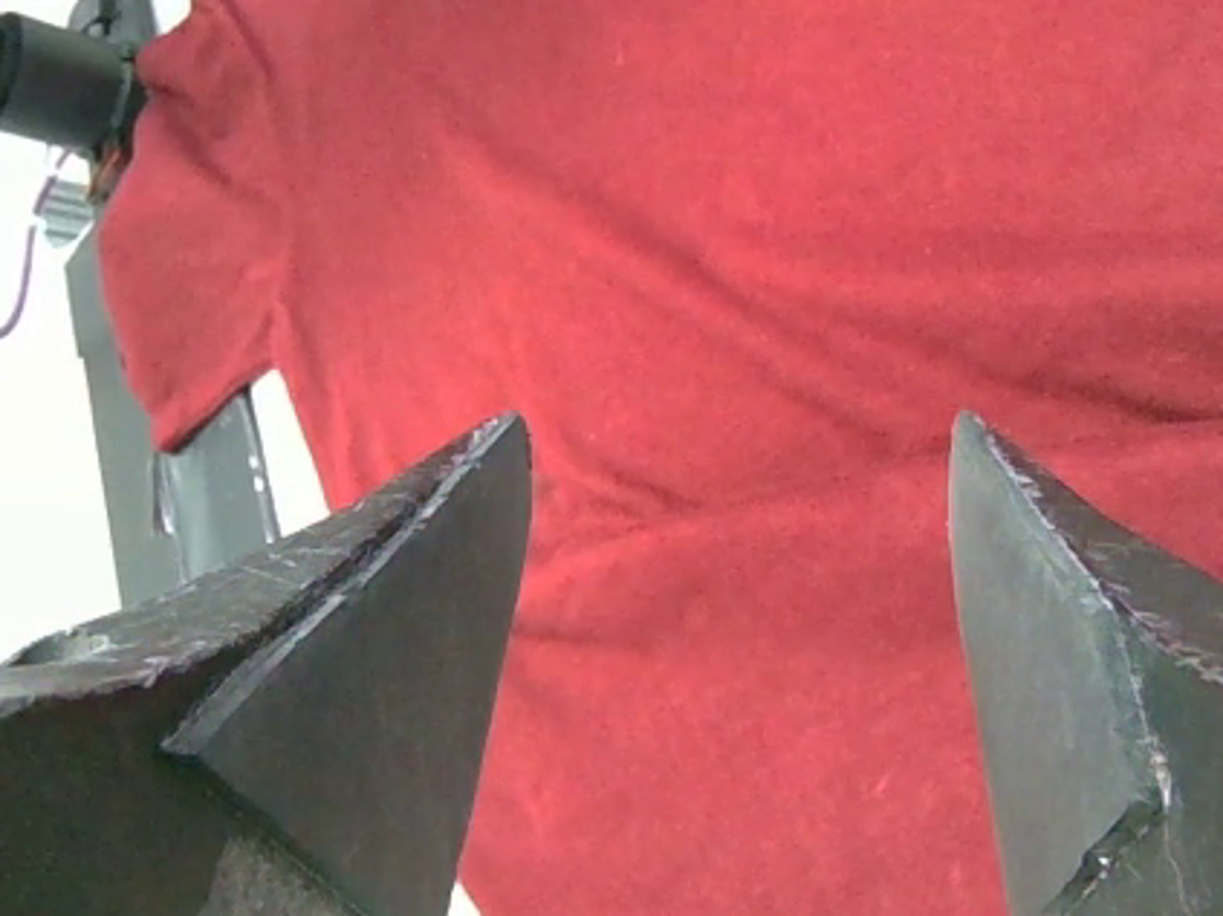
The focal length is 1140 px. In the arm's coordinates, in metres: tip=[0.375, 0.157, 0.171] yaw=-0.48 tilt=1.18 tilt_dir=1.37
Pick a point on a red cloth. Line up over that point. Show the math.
Red cloth: pixel (1129, 36)
Where the gripper would land: (1122, 498)
Gap right in the image ≈ 0.010 m
Gap up in the image ≈ 0.118 m
Image right, in the arm's axes = (cos(yaw), sin(yaw)) = (cos(-0.48), sin(-0.48)) = (0.887, -0.462)
Image up, in the arm's axes = (-sin(yaw), cos(yaw)) = (0.462, 0.887)
Move = gap right × image right + gap up × image up = 0.010 × (0.887, -0.462) + 0.118 × (0.462, 0.887) = (0.063, 0.100) m
New position = tip + move = (0.375, 0.157) + (0.063, 0.100) = (0.438, 0.257) m
Distance to move = √(0.063² + 0.100²) = 0.118 m
Lined up before the move (within 0.02 m)? 0.118 ≥ 0.02, so no
